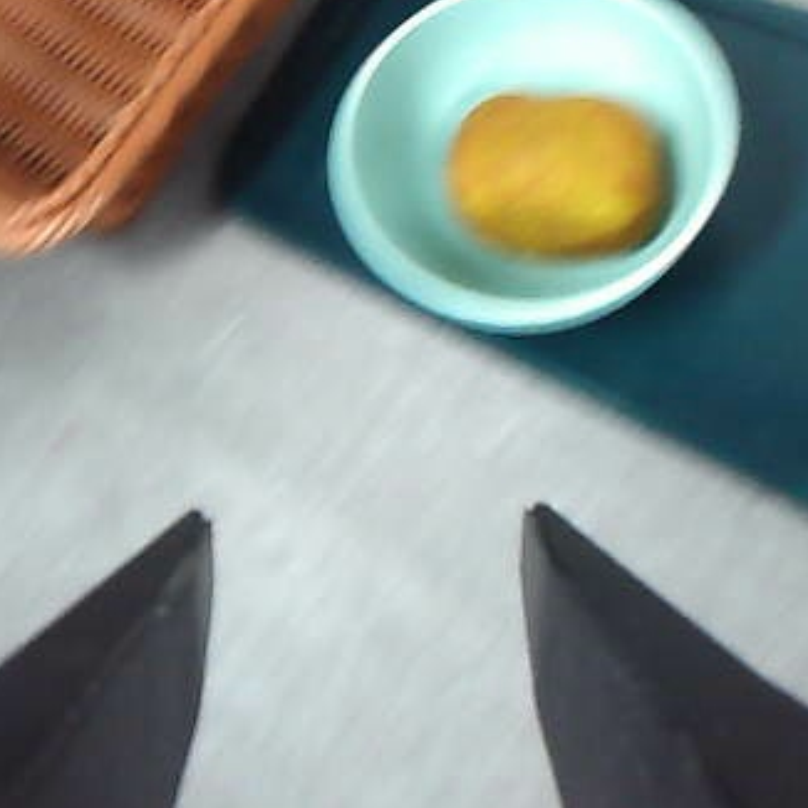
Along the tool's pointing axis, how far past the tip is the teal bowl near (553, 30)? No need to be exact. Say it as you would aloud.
Twenty-seven centimetres

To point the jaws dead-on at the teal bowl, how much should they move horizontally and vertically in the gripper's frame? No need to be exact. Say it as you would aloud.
Six centimetres to the right / one centimetre up

